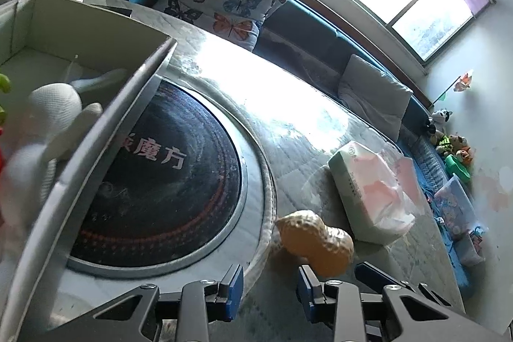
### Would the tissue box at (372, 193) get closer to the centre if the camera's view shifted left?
No.

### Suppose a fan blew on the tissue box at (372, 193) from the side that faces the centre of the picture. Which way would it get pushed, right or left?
Right.

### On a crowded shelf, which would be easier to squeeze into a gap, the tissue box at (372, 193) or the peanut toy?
The peanut toy.

